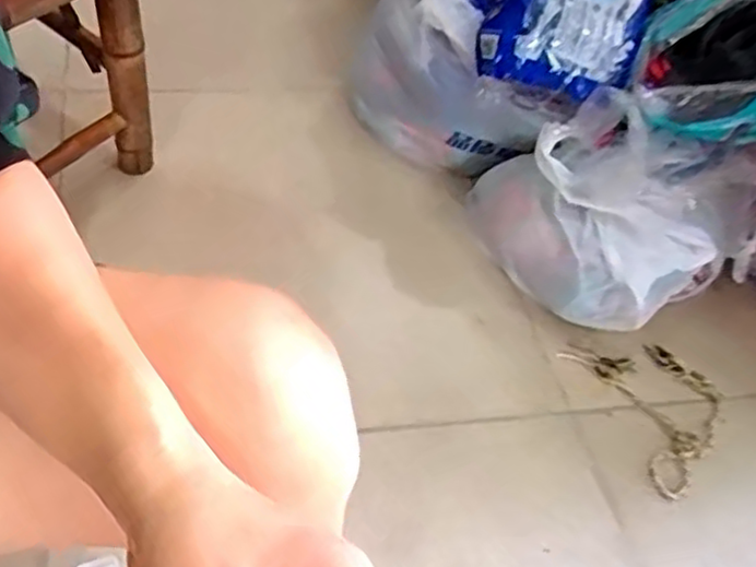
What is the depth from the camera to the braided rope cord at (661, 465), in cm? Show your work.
Edge pixels: (569, 346), (680, 499)
True size across the view ≈ 22.9 cm
Size in pixels = √((680 − 569)² + (499 − 346)²) = 189 px
Focal length ≈ 730 px
Distance from the camera = focal length × true size ÷ size in pixels = 730 × 22.9 ÷ 189 = 88.4 cm
